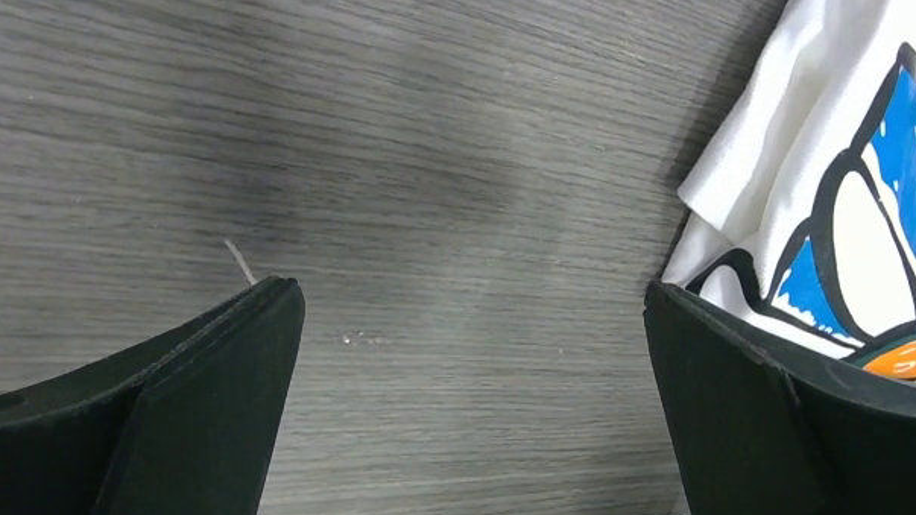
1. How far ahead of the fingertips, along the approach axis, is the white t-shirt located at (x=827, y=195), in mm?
38
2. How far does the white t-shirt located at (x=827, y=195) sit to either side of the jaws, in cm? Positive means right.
10.7
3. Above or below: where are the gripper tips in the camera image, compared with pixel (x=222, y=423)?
above
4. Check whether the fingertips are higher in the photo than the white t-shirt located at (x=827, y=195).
no
